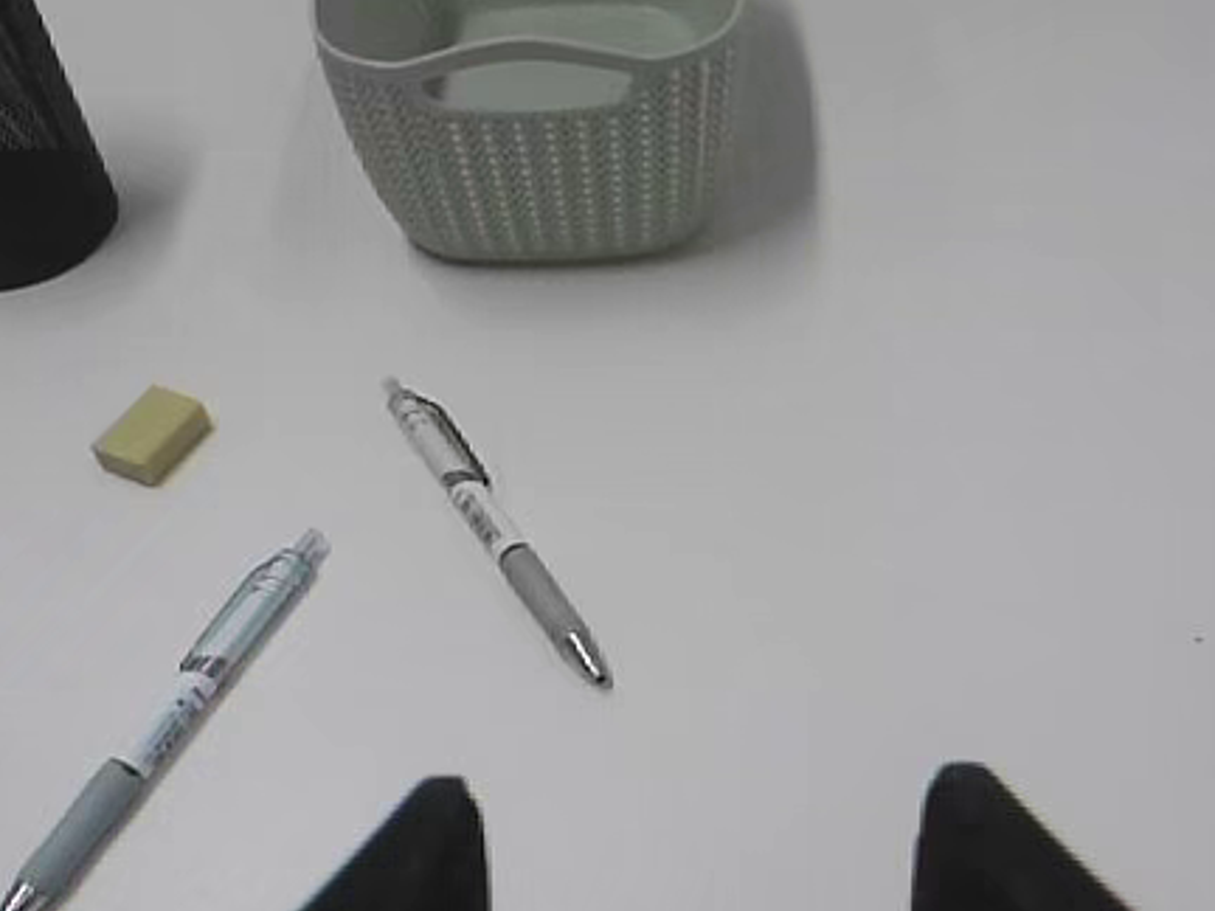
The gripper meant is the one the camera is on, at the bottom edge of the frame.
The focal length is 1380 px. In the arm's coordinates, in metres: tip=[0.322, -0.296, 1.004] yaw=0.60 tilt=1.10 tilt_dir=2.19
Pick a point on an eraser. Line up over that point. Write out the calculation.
Eraser: at (156, 434)
Going straight down, the gripper lands: below the image
Gap right in the image ~ -0.182 m
Gap up in the image ~ 0.270 m
Image right, in the arm's axes = (cos(yaw), sin(yaw)) = (cos(0.60), sin(0.60)) = (0.825, 0.565)
Image up, in the arm's axes = (-sin(yaw), cos(yaw)) = (-0.565, 0.825)
Move = gap right * image right + gap up * image up = -0.182 * (0.825, 0.565) + 0.270 * (-0.565, 0.825) = (-0.303, 0.120) m
Goal = tip + move = (0.322, -0.296) + (-0.303, 0.120) = (0.019, -0.176) m
Distance to move = sqrt((-0.303)**2 + 0.120**2) = 0.326 m
Lined up before moving (within 0.02 m)? 0.326 >= 0.02, so no
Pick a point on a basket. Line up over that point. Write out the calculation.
Basket: at (535, 116)
Going straight down, the gripper lands: below the image
Gap right in the image ~ -0.055 m
Gap up in the image ~ 0.350 m
Image right, in the arm's axes = (cos(yaw), sin(yaw)) = (cos(0.60), sin(0.60)) = (0.825, 0.565)
Image up, in the arm's axes = (-sin(yaw), cos(yaw)) = (-0.565, 0.825)
Move = gap right * image right + gap up * image up = -0.055 * (0.825, 0.565) + 0.350 * (-0.565, 0.825) = (-0.243, 0.258) m
Goal = tip + move = (0.322, -0.296) + (-0.243, 0.258) = (0.079, -0.038) m
Distance to move = sqrt((-0.243)**2 + 0.258**2) = 0.354 m
Lined up before moving (within 0.02 m)? 0.354 >= 0.02, so no
